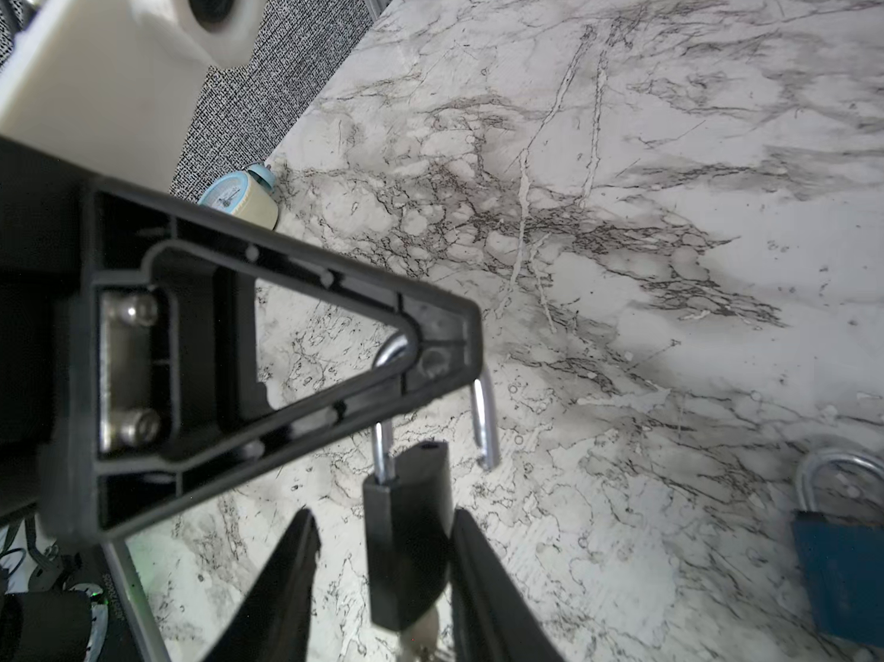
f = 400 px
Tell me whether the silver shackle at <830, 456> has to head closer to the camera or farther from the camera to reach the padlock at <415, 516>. closer
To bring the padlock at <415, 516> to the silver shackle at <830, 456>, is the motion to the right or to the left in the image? right
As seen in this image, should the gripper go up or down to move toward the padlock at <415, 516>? up
